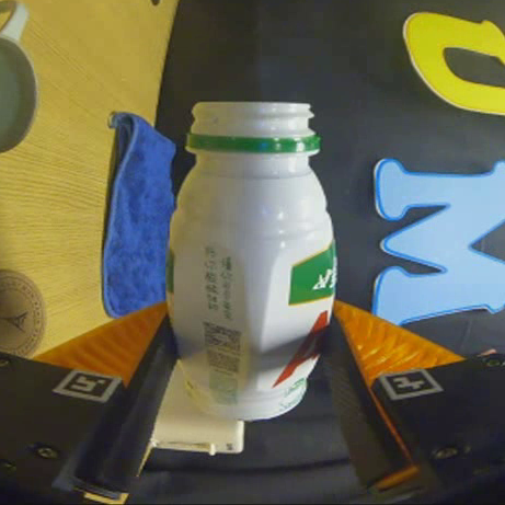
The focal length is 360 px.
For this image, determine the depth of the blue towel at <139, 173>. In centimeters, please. 36.0
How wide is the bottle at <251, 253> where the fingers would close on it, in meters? 0.051
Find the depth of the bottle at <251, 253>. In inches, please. 3.7
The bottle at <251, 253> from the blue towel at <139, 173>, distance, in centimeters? 29.0
